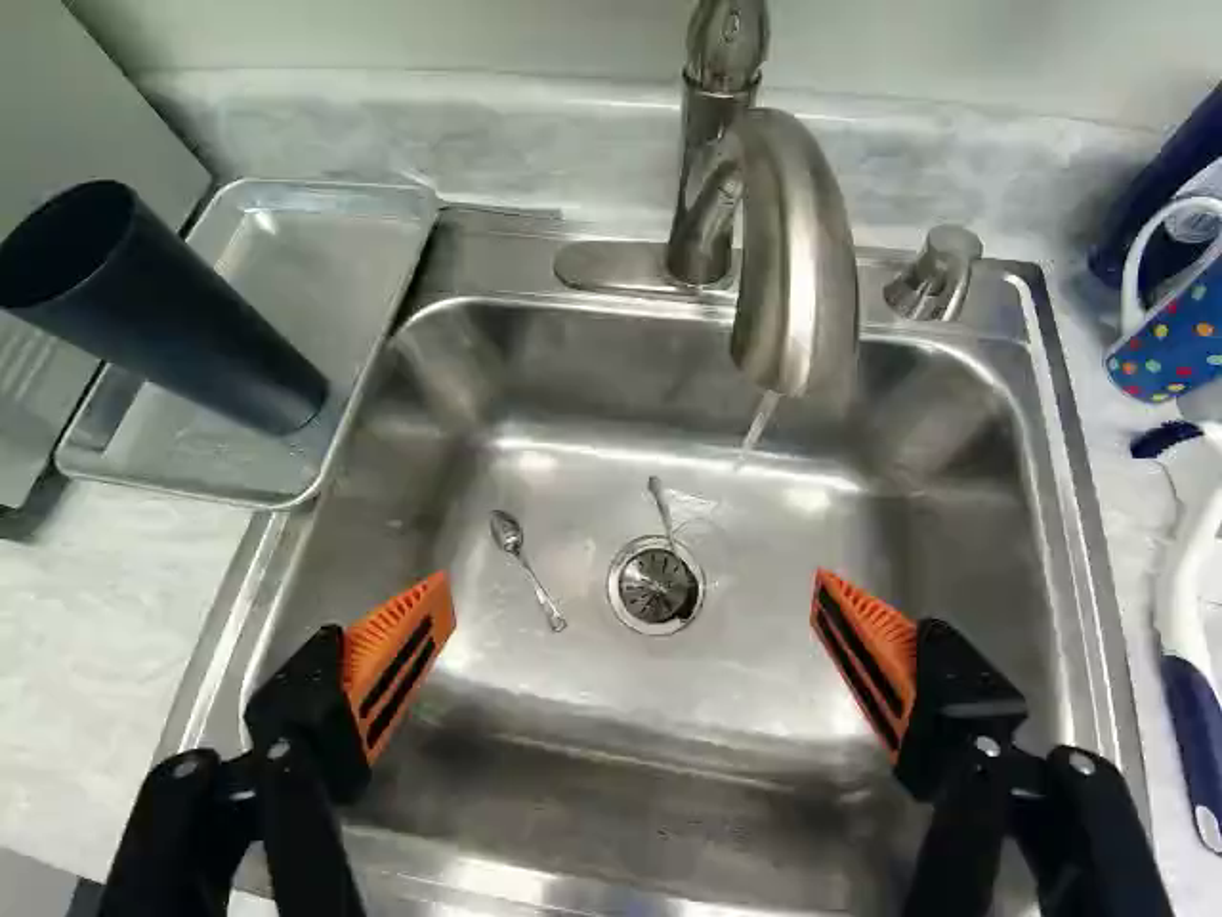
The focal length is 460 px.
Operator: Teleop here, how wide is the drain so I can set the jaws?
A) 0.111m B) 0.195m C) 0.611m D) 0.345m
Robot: A) 0.111m
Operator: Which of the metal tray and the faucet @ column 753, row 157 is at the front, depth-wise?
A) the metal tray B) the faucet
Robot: B) the faucet
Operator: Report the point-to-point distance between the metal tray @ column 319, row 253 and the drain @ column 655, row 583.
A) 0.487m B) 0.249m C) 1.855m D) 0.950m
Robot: A) 0.487m
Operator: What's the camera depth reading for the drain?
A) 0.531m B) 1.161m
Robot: A) 0.531m
